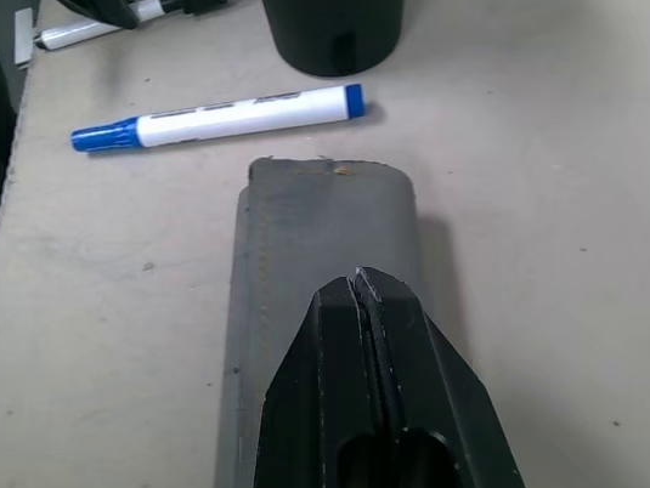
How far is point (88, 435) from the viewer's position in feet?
0.496

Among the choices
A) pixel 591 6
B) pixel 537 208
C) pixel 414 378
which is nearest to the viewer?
pixel 414 378

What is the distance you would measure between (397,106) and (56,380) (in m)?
0.171

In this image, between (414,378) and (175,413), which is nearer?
(414,378)

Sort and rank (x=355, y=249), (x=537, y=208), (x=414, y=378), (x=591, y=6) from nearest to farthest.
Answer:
(x=414, y=378) < (x=355, y=249) < (x=537, y=208) < (x=591, y=6)

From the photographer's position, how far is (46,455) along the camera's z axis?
149 mm

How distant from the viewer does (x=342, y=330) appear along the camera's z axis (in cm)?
7.2

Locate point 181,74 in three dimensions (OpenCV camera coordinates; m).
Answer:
(-0.070, -0.083, 0.236)

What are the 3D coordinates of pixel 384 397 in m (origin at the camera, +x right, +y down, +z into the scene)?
(0.008, 0.020, 0.063)

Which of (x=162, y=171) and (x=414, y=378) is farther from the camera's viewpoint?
(x=162, y=171)

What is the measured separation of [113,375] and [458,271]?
0.406 feet

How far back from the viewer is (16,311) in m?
0.179

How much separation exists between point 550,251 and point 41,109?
24.0 centimetres

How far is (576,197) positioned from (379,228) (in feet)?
0.271

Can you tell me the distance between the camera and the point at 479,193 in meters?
0.182

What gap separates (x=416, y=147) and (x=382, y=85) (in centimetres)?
3.9

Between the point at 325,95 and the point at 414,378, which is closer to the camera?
the point at 414,378

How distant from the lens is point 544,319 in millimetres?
154

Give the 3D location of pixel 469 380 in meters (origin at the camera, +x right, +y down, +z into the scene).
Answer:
(0.021, 0.019, 0.068)

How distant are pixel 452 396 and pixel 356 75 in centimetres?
18.5

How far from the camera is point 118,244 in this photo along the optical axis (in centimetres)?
18.9

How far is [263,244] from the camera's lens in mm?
141

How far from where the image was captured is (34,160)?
219mm
